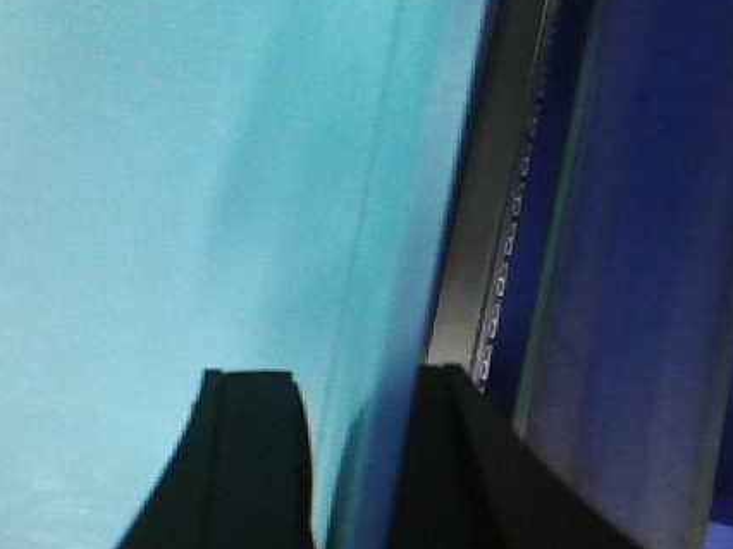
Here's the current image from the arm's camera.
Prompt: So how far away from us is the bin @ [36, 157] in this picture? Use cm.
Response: 19.6 centimeters

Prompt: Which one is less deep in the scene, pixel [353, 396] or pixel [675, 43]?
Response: pixel [353, 396]

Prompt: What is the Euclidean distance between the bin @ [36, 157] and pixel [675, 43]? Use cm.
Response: 14.8 centimeters

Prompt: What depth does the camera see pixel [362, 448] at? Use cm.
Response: 9.3 centimeters

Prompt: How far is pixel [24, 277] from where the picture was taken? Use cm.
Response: 19.6 centimeters

